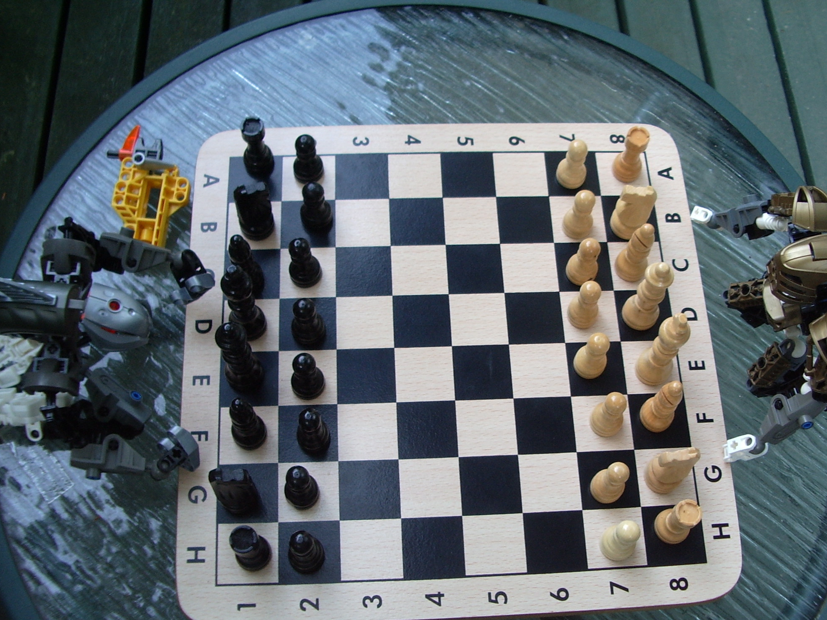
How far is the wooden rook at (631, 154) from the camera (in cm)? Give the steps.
Endpoints: (646, 128), (620, 181)
True size ≈ 3.6 cm
Size in pixels = √((646 − 620)² + (181 − 128)²) = 59 px
Focal length ≈ 980 px
Depth = focal length × true size / size in pixels = 980 × 3.6 / 59 = 59.8 cm
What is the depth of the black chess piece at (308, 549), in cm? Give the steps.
Endpoints: (305, 530), (305, 574)
True size ≈ 2.2 cm
Size in pixels = 574 − 530 = 44 px
Depth = focal length × true size / size in pixels = 980 × 2.2 / 44 = 49.0 cm
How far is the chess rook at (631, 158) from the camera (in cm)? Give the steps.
Endpoints: (639, 125), (622, 182)
True size ≈ 3.6 cm
Size in pixels = √((639 − 622)² + (182 − 125)²) = 59 px
Depth = focal length × true size / size in pixels = 980 × 3.6 / 59 = 59.8 cm
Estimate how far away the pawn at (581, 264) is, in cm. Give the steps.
Endpoints: (599, 242), (571, 282)
True size ≈ 2.6 cm
Size in pixels = √((599 − 571)² + (282 − 242)²) = 49 px
Depth = focal length × true size / size in pixels = 980 × 2.6 / 49 = 52.0 cm
